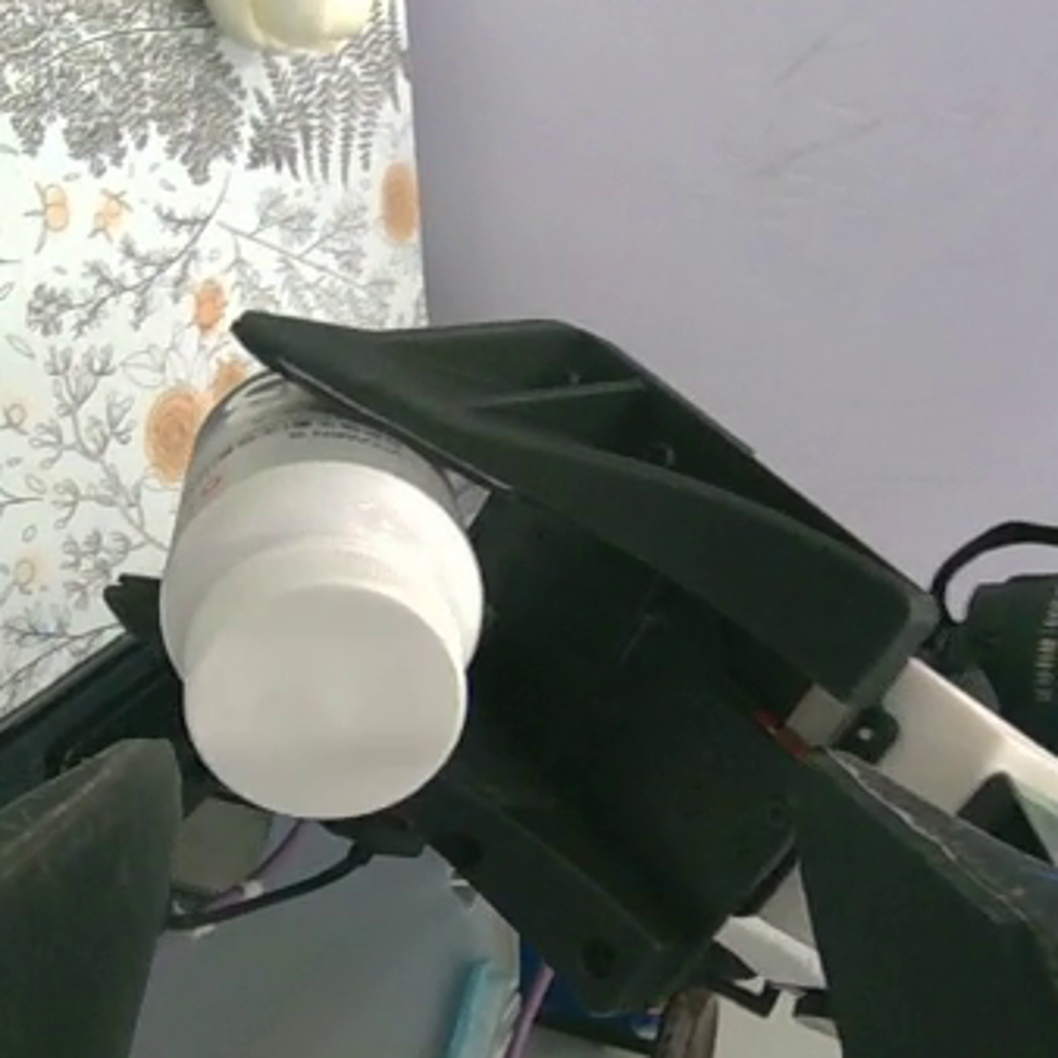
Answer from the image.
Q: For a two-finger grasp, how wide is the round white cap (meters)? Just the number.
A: 0.038
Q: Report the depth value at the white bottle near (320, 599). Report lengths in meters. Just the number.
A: 0.163
